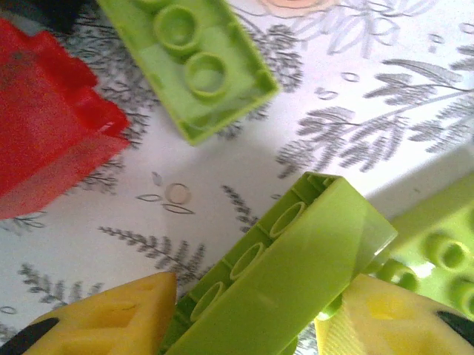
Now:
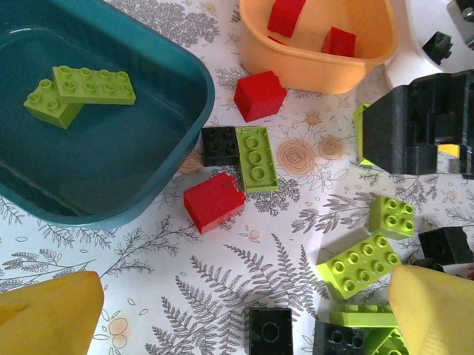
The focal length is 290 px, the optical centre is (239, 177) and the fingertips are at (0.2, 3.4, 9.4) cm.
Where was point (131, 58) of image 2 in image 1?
out of view
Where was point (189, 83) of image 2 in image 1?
out of view
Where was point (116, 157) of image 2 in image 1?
out of view
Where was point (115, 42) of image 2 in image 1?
out of view
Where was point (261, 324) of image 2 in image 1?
out of view
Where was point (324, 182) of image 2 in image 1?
[373, 25]
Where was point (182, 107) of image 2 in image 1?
out of view
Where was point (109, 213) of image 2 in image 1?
out of view
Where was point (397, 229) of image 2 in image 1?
out of view
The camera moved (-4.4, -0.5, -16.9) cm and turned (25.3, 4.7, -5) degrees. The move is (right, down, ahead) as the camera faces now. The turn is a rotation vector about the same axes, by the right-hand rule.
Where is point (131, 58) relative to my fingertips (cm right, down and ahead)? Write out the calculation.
Same point in image 1: out of view, so can't triangulate
Estimated depth ≈ 27.1 cm
Right of the camera ≈ -10.2 cm
Down from the camera ≈ -11.4 cm
Offset = (right, down, depth) - fingertips = (-10.2, -11.4, 27.1) - (0.2, 3.4, 9.4) = (-10.4, -14.8, 17.7) cm
Between the fingers? no
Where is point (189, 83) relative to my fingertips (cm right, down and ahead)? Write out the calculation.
Same point in image 1: out of view, so can't triangulate
Estimated depth ≈ 25.1 cm
Right of the camera ≈ -4.3 cm
Down from the camera ≈ -8.3 cm
Offset = (right, down, depth) - fingertips = (-4.3, -8.3, 25.1) - (0.2, 3.4, 9.4) = (-4.5, -11.7, 15.7) cm
Between the fingers? no
